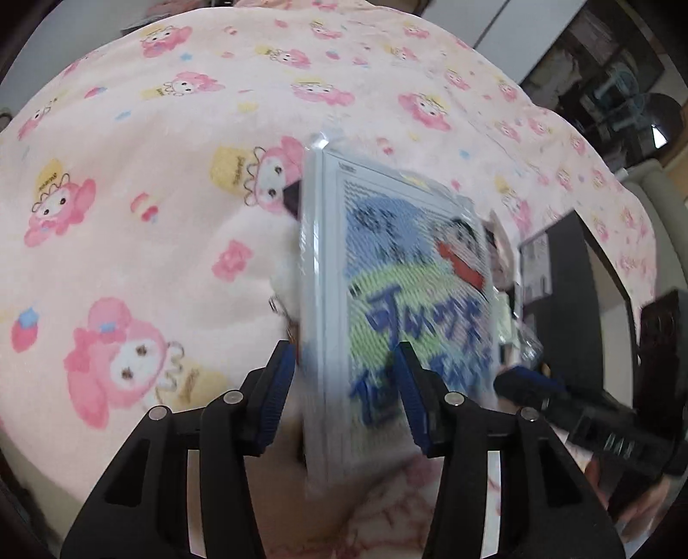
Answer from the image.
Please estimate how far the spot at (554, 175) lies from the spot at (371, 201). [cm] 64.8 centimeters
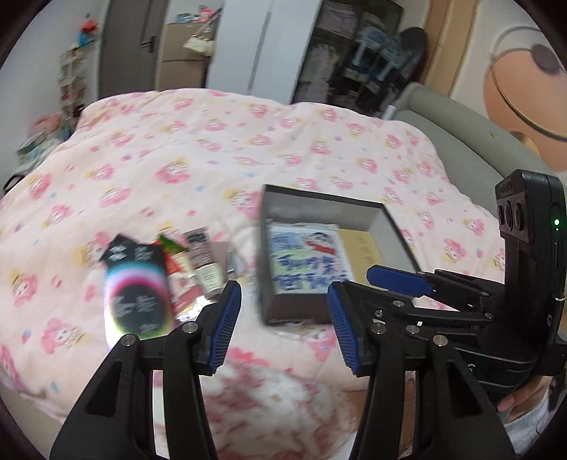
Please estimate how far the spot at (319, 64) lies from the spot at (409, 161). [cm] 138.3 centimeters
